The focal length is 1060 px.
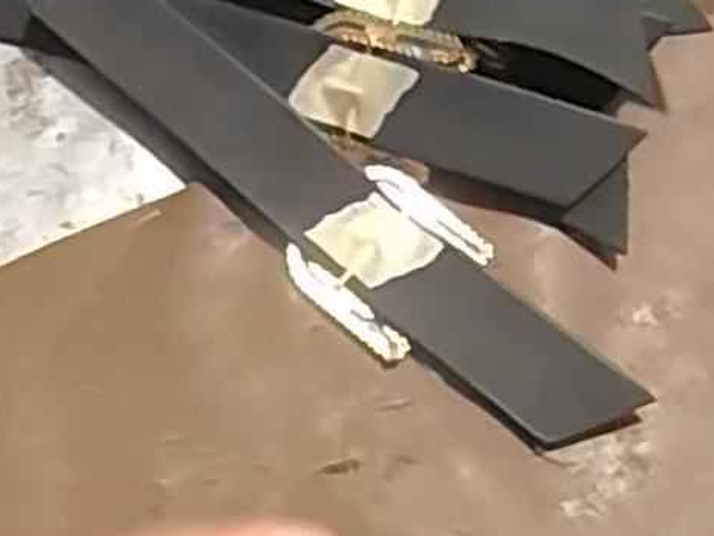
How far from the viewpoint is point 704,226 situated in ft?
1.09

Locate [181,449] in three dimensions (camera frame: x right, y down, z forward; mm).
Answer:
(-48, 50, 305)

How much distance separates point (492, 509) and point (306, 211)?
0.334ft

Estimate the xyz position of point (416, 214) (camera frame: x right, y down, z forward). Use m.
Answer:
(0.019, -0.017, 0.327)

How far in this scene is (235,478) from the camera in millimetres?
302

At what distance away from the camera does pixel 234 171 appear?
1.077 feet

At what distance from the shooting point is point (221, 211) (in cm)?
33.1

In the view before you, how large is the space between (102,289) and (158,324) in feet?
0.07

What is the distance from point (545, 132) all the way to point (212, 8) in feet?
0.37

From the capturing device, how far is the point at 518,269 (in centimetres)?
32.4

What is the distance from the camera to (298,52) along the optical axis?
332 mm

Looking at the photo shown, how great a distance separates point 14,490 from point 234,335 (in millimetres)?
71

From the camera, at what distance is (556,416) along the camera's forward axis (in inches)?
11.84

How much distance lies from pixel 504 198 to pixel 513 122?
0.02m

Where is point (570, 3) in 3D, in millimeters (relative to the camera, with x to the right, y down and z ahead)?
(66, -82, 322)

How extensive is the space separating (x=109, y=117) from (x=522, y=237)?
138 mm

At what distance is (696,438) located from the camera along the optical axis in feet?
1.01

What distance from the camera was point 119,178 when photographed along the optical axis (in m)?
0.34

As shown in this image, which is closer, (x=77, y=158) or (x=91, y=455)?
(x=91, y=455)

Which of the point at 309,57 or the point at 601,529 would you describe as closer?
the point at 601,529
